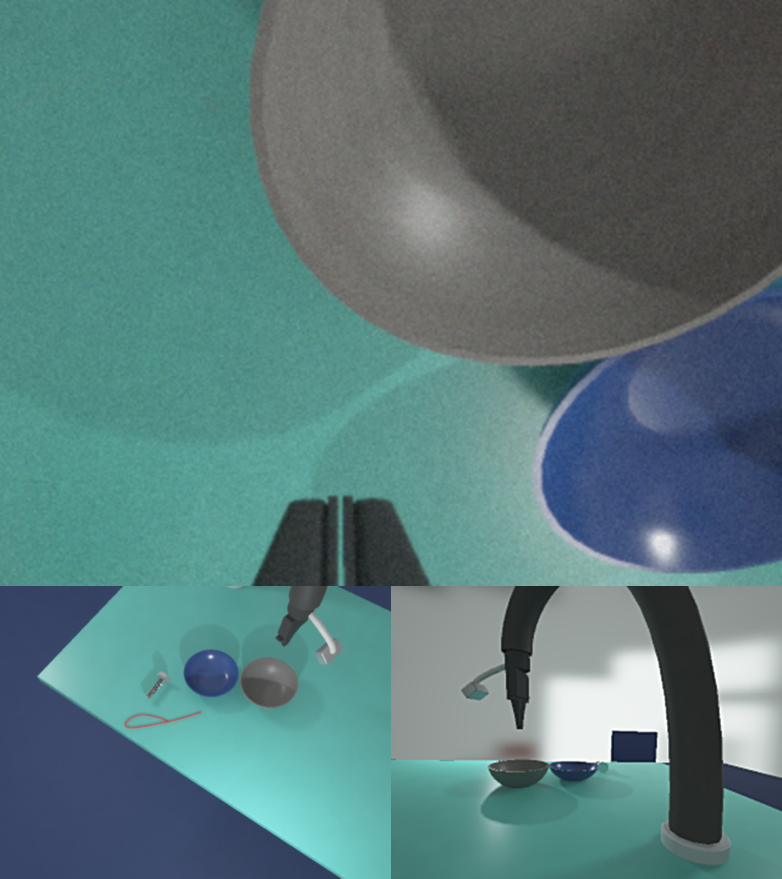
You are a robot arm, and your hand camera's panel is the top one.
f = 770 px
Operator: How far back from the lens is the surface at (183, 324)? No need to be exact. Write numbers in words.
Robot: Two hundred eighty-one millimetres.
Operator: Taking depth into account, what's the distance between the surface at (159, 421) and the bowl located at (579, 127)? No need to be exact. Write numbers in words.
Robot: One hundred ninety-eight millimetres.
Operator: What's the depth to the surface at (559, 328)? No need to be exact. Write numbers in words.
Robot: Two hundred thirty-five millimetres.
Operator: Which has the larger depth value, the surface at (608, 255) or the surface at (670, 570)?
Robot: The surface at (670, 570).
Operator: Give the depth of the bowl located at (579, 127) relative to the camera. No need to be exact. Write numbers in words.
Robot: Two hundred thirty-seven millimetres.
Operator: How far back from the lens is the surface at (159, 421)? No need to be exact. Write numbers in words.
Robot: Three hundred eleven millimetres.
